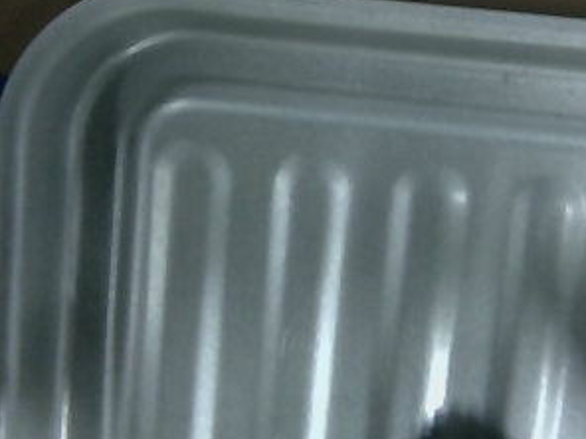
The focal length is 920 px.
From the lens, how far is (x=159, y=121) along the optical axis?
0.517 feet

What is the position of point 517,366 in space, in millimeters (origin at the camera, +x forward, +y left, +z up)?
(159, -39, -26)

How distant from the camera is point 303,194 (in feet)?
0.52

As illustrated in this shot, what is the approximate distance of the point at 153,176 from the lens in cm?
16.0

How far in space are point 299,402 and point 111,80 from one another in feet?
0.21

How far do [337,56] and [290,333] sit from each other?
0.05 m

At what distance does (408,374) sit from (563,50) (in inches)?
2.43

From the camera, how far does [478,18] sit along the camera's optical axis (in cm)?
14.6

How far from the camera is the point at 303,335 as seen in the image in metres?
0.16

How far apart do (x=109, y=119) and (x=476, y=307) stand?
70mm

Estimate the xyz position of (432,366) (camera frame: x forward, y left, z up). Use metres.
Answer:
(0.161, -0.024, -0.026)

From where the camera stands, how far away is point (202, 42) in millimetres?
152

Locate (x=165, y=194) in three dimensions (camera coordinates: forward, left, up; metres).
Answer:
(0.161, 0.022, 0.004)

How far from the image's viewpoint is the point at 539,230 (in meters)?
0.15

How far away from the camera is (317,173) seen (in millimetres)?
156

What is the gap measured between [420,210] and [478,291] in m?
0.02

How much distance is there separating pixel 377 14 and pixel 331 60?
0.01 metres

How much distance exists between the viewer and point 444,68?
0.489ft
